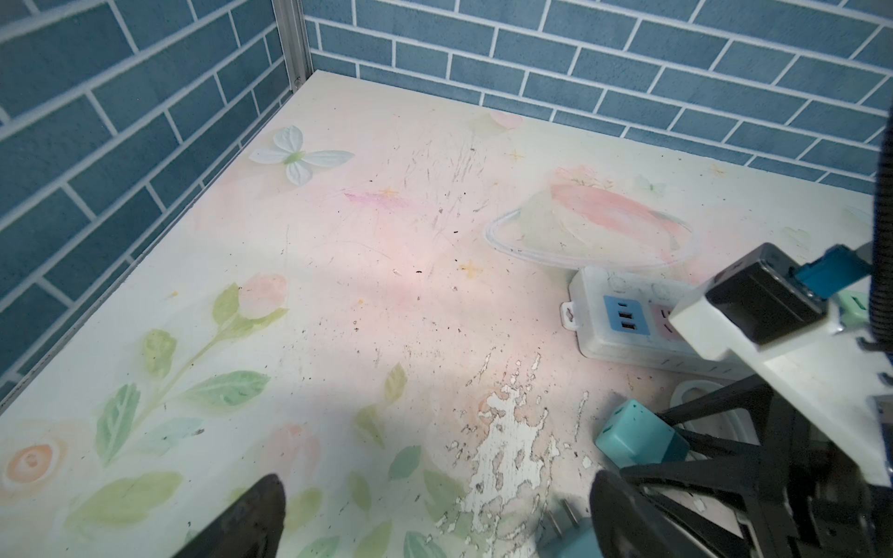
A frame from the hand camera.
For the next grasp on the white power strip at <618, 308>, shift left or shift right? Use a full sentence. The white power strip at <618, 308> is positioned to the gripper's right.
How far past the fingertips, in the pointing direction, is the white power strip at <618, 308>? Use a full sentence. Along the gripper's pointing direction, the white power strip at <618, 308> lies ahead of the fingertips by 0.176 m.
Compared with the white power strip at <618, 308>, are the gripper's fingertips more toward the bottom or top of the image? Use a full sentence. The gripper's fingertips are nearer the bottom of the image than the white power strip at <618, 308>.
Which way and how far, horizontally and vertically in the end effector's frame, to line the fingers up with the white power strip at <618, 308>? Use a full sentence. To line the gripper up with the white power strip at <618, 308> in its own frame, it should move 0.159 m to the right and 0.042 m down.
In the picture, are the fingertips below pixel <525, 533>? No.
